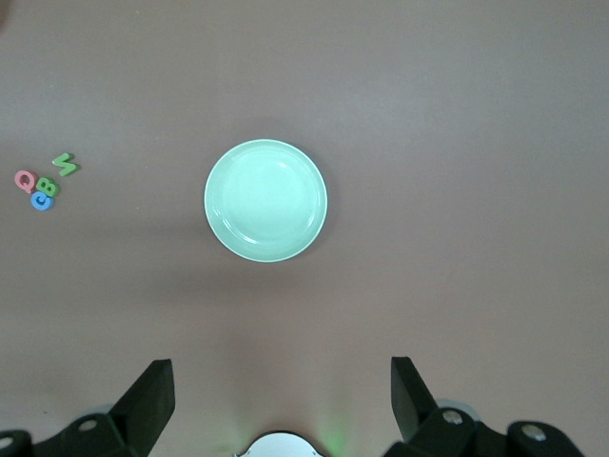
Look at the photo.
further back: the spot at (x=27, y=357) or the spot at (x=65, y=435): the spot at (x=27, y=357)
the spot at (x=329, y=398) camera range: 69 cm
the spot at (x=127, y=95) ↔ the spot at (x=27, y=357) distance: 53 cm
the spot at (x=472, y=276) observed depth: 63 cm
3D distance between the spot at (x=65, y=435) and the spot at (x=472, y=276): 64 cm
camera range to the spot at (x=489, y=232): 62 cm
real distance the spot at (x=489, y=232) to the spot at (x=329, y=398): 41 cm
